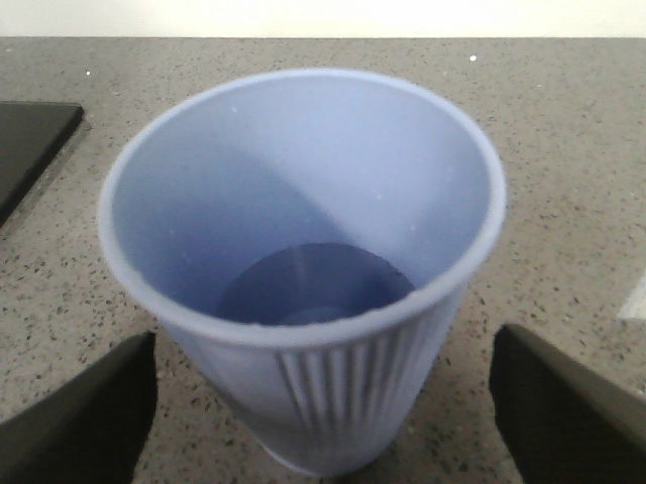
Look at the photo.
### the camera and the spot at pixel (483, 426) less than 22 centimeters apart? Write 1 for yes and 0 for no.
1

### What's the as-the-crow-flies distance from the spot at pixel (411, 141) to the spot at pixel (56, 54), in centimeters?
35.8 centimeters

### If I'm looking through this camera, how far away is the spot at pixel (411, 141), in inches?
5.0 inches

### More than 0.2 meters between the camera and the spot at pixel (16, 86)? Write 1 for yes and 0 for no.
1

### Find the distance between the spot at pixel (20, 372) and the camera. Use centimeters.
19.3 centimeters

